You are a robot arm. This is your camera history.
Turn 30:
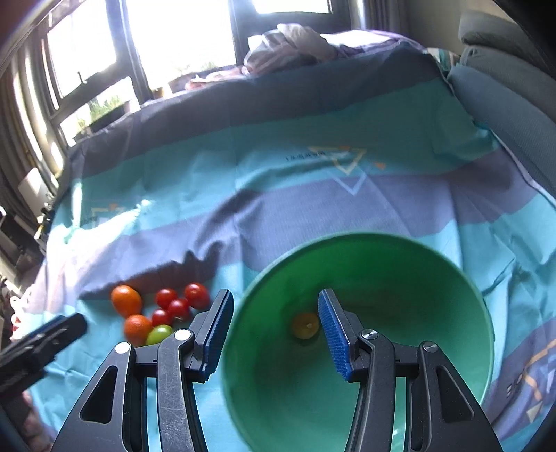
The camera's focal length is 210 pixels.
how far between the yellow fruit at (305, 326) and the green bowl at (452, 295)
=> approx. 0.140 metres
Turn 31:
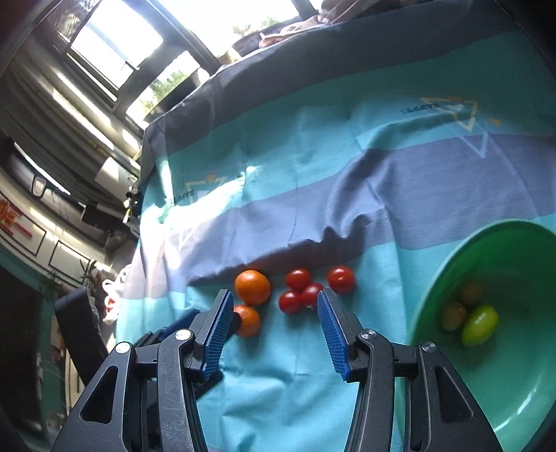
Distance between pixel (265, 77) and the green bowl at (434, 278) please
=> approx. 0.494 metres
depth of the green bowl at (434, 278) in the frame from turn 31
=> approx. 0.114 metres
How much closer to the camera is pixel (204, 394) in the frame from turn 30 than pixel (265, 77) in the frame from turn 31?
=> 0.223 metres
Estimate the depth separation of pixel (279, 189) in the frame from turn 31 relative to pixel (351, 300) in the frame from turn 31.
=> approx. 0.147 metres
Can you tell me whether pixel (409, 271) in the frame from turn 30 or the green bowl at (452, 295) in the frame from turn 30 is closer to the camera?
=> the green bowl at (452, 295) in the frame from turn 30
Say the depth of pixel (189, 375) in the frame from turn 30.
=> approx. 0.061 metres
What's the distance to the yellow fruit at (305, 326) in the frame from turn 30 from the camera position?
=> approx. 0.185 metres
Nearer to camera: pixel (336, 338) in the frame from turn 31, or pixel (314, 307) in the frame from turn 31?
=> pixel (336, 338) in the frame from turn 31
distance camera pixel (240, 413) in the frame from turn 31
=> approx. 0.183 metres
